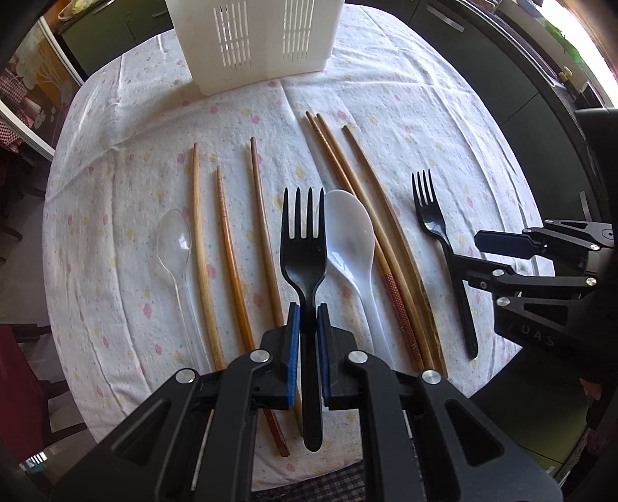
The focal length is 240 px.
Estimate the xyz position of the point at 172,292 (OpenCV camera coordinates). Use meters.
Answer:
(-0.096, 0.029, 0.150)

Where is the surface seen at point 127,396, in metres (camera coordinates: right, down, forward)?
(-0.151, 0.121, 0.129)

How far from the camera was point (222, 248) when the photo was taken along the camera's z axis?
0.159 m

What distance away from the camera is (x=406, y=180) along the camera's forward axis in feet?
0.595

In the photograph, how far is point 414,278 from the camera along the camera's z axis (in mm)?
164

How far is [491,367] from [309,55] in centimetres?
35.1

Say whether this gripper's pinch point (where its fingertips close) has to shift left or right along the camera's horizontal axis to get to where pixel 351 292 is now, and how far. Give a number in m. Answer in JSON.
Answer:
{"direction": "right", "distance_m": 0.031}

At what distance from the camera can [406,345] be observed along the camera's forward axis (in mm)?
158

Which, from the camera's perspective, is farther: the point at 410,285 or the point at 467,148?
the point at 467,148

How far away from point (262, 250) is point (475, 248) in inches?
7.28

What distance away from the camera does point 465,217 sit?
182 mm

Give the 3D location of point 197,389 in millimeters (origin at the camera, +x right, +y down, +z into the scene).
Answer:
(-36, 45, 64)

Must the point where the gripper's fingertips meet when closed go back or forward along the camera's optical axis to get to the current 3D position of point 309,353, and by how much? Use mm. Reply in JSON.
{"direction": "back", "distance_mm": 19}

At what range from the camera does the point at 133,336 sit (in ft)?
0.459

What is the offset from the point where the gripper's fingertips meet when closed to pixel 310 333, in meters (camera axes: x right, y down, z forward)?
(0.002, 0.006, -0.013)

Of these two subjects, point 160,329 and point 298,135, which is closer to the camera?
point 160,329

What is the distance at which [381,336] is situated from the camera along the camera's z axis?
158 millimetres

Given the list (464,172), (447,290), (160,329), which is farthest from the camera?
(464,172)

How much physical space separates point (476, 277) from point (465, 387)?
11.3 centimetres

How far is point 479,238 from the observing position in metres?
0.155

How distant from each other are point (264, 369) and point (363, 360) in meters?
0.035

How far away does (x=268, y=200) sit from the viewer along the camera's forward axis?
0.167 metres

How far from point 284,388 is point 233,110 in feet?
0.699

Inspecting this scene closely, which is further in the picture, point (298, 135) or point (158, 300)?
point (298, 135)

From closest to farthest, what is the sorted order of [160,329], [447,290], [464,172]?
[160,329] → [447,290] → [464,172]

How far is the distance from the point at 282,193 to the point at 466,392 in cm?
23.8

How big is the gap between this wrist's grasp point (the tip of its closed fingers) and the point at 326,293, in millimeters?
33
